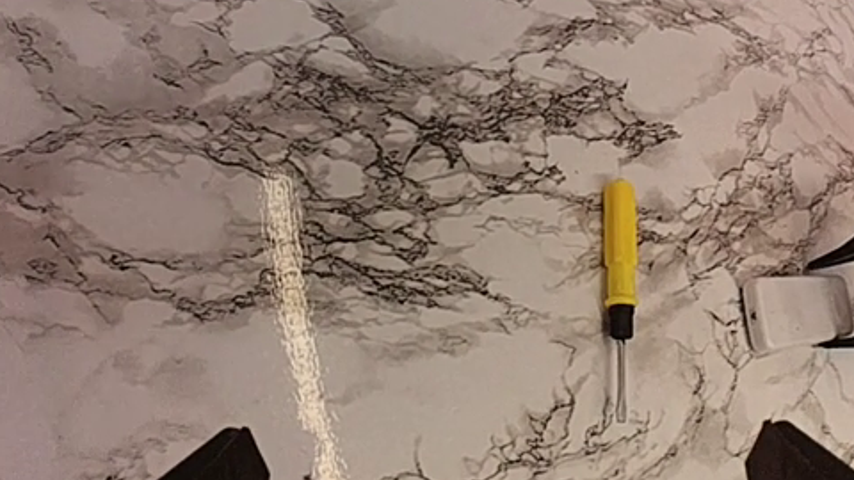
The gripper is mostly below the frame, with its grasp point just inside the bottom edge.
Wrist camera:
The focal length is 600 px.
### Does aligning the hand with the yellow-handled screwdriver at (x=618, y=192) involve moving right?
yes

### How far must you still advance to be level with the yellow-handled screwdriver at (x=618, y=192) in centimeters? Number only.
26.0

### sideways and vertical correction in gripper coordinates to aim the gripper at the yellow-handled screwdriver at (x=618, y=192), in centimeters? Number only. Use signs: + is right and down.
[7.0, 8.1]

